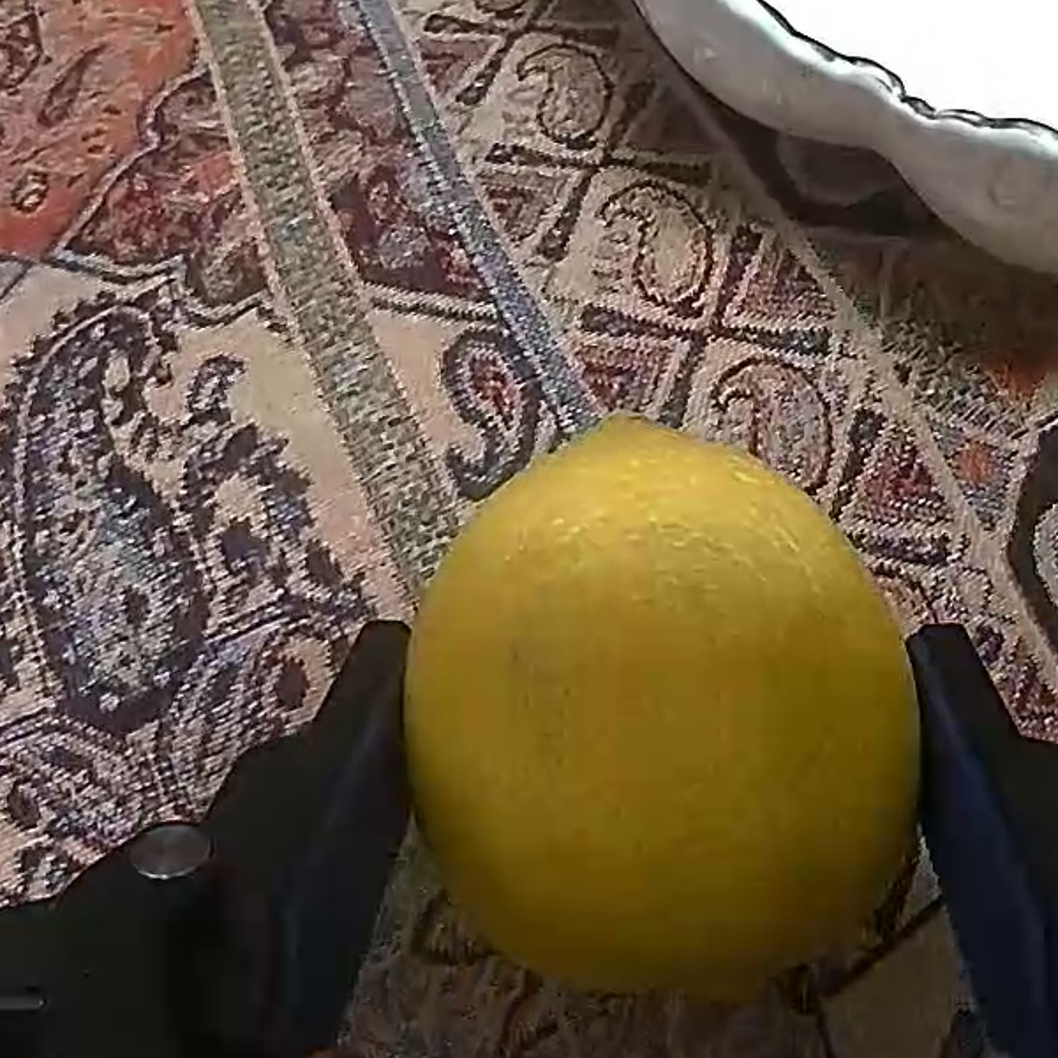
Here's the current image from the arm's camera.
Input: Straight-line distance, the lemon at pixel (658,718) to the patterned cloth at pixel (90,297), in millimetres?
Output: approximately 151 millimeters
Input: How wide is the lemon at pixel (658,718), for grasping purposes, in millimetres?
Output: approximately 48 millimeters
